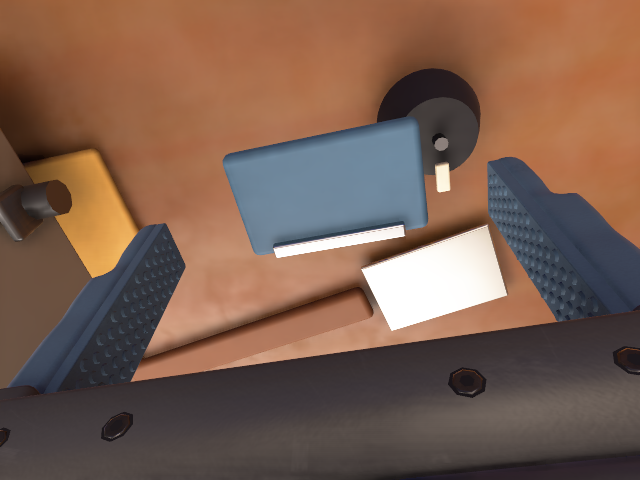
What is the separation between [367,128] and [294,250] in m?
0.057

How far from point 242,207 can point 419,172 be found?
7.0 cm

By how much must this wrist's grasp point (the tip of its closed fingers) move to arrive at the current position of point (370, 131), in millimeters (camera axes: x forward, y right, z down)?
(4, 17, -31)

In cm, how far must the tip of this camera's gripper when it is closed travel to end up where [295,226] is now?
2.7

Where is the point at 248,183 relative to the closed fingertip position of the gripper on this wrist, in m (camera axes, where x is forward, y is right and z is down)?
(0.015, -0.029, -0.014)

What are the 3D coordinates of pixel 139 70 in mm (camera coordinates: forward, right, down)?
(217, -90, -85)

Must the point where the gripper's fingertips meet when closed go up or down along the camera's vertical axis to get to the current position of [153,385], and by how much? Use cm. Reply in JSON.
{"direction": "down", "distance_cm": 3.1}

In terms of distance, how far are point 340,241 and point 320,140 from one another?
0.138 feet

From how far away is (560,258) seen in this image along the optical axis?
96 millimetres

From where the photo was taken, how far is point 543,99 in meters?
0.221

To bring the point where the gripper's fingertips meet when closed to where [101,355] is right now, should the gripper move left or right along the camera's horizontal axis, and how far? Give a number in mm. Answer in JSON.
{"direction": "left", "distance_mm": 56}

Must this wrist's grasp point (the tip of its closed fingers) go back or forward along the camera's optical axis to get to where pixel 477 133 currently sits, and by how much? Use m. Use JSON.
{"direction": "forward", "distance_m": 0.041}

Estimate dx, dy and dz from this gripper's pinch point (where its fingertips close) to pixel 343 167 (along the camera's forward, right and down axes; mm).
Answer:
(11, 7, -19)

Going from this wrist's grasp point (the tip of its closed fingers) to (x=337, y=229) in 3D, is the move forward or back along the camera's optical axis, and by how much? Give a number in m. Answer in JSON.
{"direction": "forward", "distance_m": 0.025}

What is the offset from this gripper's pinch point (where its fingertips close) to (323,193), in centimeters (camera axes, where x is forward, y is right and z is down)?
(1.7, 0.0, -1.0)

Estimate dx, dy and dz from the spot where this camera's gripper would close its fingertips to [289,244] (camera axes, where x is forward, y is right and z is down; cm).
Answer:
(2.6, -1.4, 1.0)

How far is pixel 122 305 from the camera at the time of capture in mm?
121

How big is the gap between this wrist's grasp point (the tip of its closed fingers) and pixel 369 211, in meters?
0.028

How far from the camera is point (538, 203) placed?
0.112 metres

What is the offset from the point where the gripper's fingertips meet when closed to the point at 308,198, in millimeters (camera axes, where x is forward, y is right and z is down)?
(18, -6, -8)
